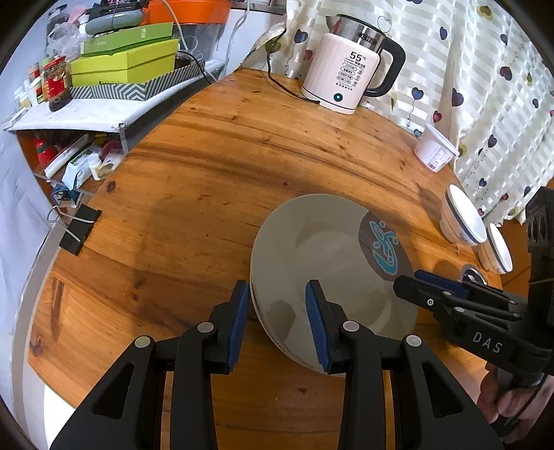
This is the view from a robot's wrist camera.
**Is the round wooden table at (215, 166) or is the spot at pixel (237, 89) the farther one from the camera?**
the spot at pixel (237, 89)

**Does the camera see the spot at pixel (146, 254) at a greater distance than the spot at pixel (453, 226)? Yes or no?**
no

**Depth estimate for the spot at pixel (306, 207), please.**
164 millimetres

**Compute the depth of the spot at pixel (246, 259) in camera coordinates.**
171 millimetres

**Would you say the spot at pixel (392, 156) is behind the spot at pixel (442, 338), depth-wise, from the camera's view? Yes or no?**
yes

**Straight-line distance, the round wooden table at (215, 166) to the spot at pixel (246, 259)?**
113 millimetres

